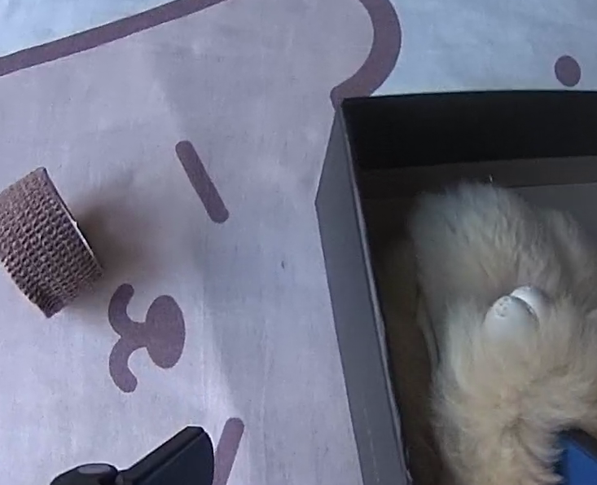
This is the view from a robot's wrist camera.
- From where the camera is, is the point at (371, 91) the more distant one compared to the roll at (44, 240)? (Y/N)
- Y
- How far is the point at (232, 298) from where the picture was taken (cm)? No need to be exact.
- Maybe 21 centimeters.
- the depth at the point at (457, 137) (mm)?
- Estimated at 182 millimeters.
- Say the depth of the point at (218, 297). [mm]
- Estimated at 208 millimeters.
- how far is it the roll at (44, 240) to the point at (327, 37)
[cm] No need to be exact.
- roughly 14 centimeters
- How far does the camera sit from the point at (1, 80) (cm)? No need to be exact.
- I'd estimate 24 centimeters.
